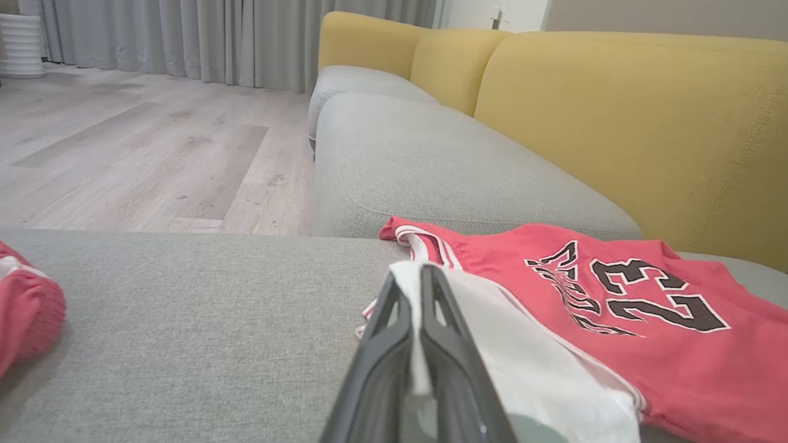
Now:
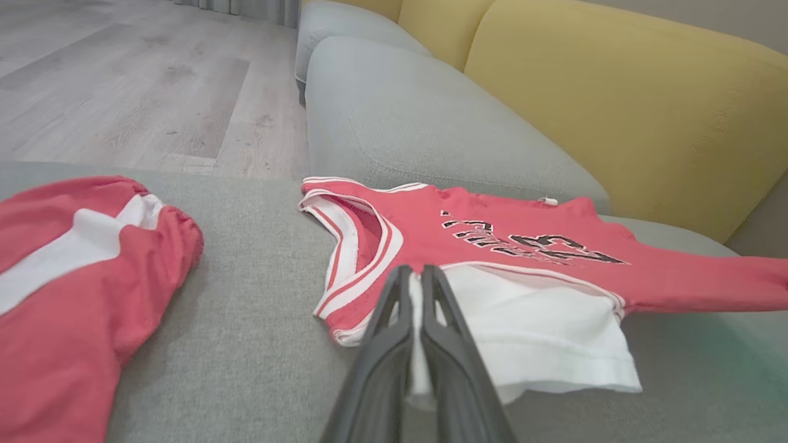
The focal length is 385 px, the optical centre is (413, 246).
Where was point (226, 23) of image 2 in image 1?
[250, 95]
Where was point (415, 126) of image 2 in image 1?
[410, 167]
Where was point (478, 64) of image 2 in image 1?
[488, 108]
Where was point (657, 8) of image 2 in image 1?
[669, 29]
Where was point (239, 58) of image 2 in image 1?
[258, 125]
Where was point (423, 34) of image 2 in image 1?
[432, 87]
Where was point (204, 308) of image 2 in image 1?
[33, 411]
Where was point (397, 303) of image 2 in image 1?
on the gripper
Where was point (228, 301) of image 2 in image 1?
[72, 399]
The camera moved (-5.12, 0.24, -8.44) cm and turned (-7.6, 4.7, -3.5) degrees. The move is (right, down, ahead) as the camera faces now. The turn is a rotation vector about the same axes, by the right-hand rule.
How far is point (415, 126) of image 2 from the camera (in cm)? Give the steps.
Match in image 1: (410, 167)
Lens distortion: small
With the camera's turn undone = (410, 167) rotated by (7.6, -4.7, 3.5) degrees = (384, 111)
Disparity in x = 384 - 415 = -31 px
Pixels from centre = 384 - 413 = -29 px
Depth = (focal length × move right - pixels from centre × move ahead) / disparity = (385 × (-5.12) - (-29) × (-8.44)) / (-31) = (-1971.2 - 244.76) / (-31) = -2215.96 / (-31) = 71.5 cm
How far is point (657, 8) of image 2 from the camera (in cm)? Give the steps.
Match in image 1: (669, 29)
Lens distortion: too large to triangulate
Depth by eye ≈ 111.4 cm
